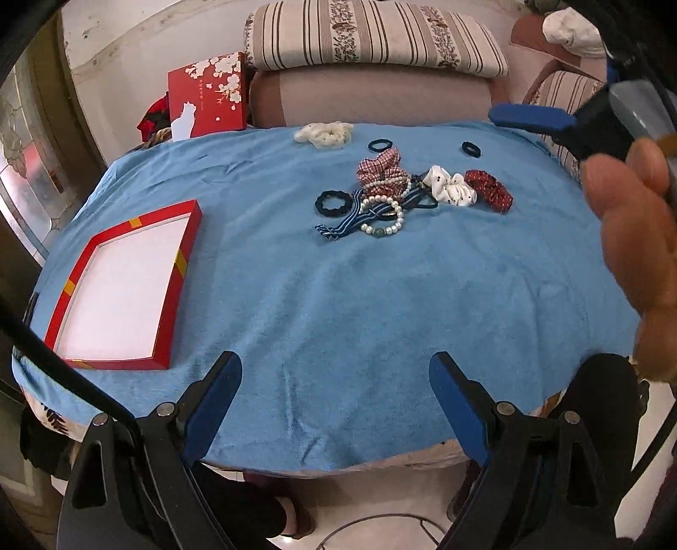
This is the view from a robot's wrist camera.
Locate a red scrunchie and estimate the distance from the camera (centimeters).
[488, 188], 34.4 cm

Give the 3D distance separating point [228, 328] and point [400, 352].
~16.9 cm

whats closer to the camera the white scrunchie located at [448, 186] or point [344, 438]
point [344, 438]

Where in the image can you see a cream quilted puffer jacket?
can't see any cream quilted puffer jacket

How far is point [316, 471] away from point [246, 287]?
~20.1 cm

Point to a striped ribbon.
[350, 218]

Let me know whether the blue cloth located at [338, 305] is farther from the camera than 57 cm. (yes/no)
no

